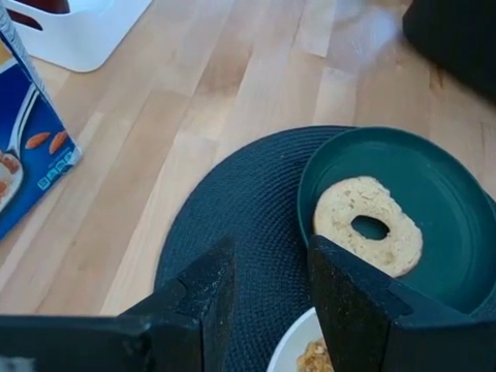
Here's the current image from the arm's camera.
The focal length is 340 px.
Operator: After spinning the image a full circle, would the bagel seen at [357, 196] lie right or left of centre?
Robot: right
Operator: With pixel x increasing to the right, is the image centre's x minus the teal plate seen at [439, 195]'s x-coordinate negative or positive?
Robot: negative
Operator: Counting everything to the gripper's left as seen by the camera, is the bagel seen at [357, 196] one of the things counted?
Robot: no
